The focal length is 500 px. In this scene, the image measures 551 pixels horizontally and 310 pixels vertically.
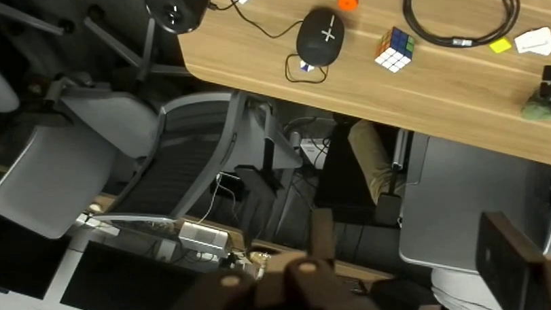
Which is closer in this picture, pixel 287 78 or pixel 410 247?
pixel 287 78

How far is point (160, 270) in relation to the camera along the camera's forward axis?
317.9 centimetres

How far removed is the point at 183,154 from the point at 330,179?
730 mm

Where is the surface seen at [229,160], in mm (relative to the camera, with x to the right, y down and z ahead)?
(-186, 25, 2052)

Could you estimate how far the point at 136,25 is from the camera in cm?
275.0

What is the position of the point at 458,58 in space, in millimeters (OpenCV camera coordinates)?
(405, -213, 1081)

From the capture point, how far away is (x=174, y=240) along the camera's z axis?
10.740 feet

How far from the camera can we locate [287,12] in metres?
1.13

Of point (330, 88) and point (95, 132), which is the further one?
point (95, 132)

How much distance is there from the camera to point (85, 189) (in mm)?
2663

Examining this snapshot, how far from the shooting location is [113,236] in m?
3.30

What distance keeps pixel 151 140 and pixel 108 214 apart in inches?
21.62

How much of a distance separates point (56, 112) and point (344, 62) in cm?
165.3

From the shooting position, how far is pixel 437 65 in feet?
3.68

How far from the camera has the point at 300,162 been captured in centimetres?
232.6

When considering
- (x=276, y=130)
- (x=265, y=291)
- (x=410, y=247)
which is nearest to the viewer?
(x=265, y=291)

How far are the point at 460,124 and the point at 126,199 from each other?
1.40 m

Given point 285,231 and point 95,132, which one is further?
point 285,231

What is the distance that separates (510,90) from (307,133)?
188.2cm

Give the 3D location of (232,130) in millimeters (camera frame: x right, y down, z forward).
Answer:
(-171, -98, 2007)

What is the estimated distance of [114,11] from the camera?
270.5 centimetres

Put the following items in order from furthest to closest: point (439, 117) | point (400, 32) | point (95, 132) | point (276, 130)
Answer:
point (95, 132), point (276, 130), point (439, 117), point (400, 32)

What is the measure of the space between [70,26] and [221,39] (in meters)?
1.95
